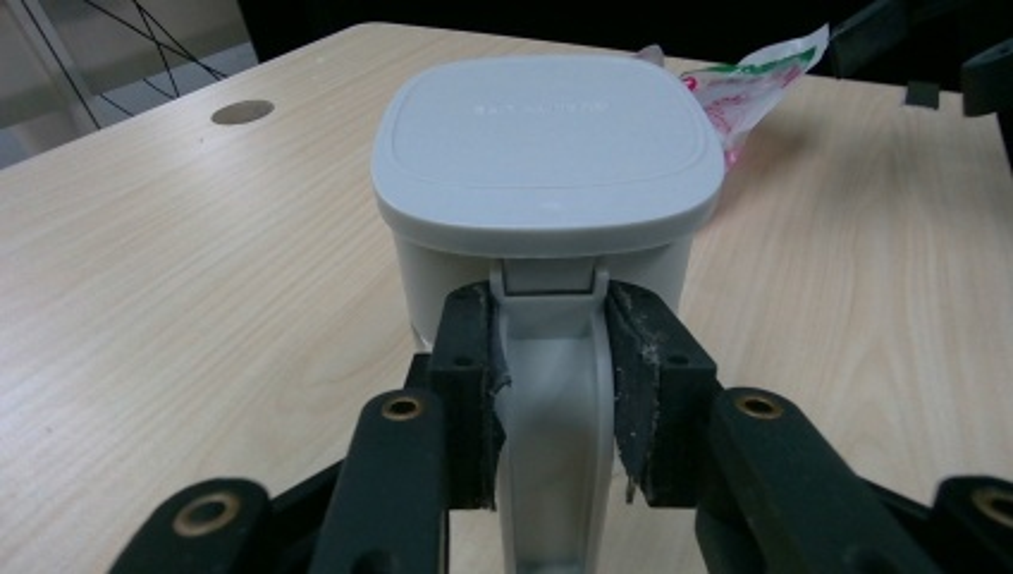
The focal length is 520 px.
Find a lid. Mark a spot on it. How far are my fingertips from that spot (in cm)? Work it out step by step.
Where the fingertips would meet: pixel (550, 321), depth ~ 11.4 cm
Lid: pixel (545, 154), depth ~ 9.6 cm
Forward = object depth - fingertip depth = 9.6 - 11.4 = -1.8 cm
Right of the fingertips ~ -0.2 cm
Down from the fingertips ~ -3.2 cm
Total distance = sqrt(forward**2 + right**2 + down**2) = sqrt((-1.8)**2 + (-0.2)**2 + (-3.2)**2) = 3.7 cm
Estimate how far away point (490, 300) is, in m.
0.09
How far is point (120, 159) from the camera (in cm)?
36.7
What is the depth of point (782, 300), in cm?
23.4
